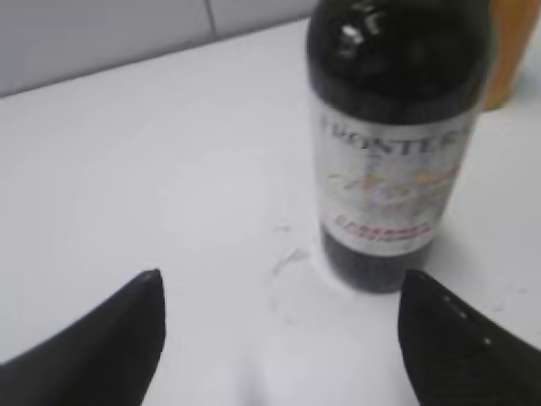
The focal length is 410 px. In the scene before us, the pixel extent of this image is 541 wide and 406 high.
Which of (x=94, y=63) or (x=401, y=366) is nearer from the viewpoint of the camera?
(x=401, y=366)

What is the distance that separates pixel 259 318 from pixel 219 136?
0.487ft

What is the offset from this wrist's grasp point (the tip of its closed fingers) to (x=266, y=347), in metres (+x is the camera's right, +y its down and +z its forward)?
(-0.006, 0.050, 0.101)

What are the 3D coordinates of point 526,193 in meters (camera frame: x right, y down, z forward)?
(0.157, 0.001, 0.259)

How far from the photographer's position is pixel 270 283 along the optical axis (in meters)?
0.242

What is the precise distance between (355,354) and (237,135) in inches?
7.04

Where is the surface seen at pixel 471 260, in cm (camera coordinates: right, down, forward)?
(11.2, 3.9, 23.7)

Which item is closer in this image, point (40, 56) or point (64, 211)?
point (64, 211)

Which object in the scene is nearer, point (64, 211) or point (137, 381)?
point (137, 381)

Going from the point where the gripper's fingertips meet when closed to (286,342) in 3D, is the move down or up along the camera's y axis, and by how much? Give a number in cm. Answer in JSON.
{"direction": "down", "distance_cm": 4.8}

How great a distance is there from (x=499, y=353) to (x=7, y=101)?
43.0cm

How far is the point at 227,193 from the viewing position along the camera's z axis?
11.24 inches

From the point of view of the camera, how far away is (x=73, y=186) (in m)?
0.306

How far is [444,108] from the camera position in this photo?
12.8cm

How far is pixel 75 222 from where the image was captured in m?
0.286

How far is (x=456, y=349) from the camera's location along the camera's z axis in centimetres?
8.6

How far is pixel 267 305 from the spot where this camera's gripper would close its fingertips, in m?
0.119

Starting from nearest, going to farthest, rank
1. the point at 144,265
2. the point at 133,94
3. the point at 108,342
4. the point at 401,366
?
the point at 108,342, the point at 401,366, the point at 144,265, the point at 133,94

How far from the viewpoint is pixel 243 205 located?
278mm

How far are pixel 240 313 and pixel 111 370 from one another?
151mm

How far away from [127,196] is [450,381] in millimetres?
252

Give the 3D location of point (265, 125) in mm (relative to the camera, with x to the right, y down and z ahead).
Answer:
(-6, -51, 323)

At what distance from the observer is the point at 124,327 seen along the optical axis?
0.304 ft

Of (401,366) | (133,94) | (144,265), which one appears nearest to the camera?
(401,366)

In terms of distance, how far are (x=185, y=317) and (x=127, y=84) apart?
23.3cm

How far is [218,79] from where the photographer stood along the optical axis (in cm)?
36.5

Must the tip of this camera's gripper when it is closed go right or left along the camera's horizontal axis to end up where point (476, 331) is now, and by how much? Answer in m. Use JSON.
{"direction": "right", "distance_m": 0.039}
